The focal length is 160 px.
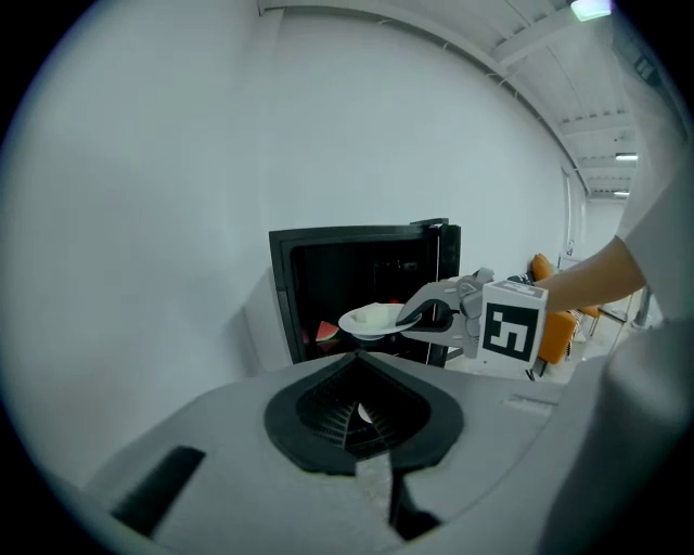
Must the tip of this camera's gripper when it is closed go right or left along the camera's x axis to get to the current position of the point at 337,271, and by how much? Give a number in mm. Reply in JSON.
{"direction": "left", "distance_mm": 51}

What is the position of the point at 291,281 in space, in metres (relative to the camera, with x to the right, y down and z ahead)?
(-0.112, 0.010, 0.305)

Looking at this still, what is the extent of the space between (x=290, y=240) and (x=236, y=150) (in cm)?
60.1

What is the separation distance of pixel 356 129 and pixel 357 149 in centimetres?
10.4

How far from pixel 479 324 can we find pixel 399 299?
13.52 inches

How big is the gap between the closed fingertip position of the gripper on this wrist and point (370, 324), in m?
0.180

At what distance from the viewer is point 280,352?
705 millimetres

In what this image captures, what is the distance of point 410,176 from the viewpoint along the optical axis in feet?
2.282

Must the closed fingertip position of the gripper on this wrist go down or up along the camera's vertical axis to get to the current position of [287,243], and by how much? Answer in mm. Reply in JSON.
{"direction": "up", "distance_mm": 114}

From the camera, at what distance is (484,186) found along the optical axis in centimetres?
82.3

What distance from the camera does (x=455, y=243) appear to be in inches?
12.90

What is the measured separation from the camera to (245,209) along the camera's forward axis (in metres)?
0.561

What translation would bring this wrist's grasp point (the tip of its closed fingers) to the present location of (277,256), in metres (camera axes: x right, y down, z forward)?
(-0.143, -0.090, 0.180)

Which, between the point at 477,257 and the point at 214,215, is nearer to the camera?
the point at 214,215

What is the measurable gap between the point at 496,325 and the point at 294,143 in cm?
82.1

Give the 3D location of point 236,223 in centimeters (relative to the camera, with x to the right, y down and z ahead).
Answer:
(-44.7, -20.9, 56.2)

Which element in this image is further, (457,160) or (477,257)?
(477,257)

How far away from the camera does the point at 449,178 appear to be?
748mm

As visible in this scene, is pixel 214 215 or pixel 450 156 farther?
pixel 450 156

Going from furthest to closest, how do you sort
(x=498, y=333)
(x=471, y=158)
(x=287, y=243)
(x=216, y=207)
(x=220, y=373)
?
1. (x=471, y=158)
2. (x=216, y=207)
3. (x=220, y=373)
4. (x=287, y=243)
5. (x=498, y=333)

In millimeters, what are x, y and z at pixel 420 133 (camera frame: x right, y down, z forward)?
(371, -746, 657)

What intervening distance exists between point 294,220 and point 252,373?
0.692 meters

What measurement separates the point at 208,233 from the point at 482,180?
4.800 feet

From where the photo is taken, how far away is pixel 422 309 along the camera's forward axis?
0.224 m

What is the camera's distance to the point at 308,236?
0.297 meters

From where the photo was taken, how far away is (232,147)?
0.482m

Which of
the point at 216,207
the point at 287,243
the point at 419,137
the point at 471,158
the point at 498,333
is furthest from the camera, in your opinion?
the point at 471,158
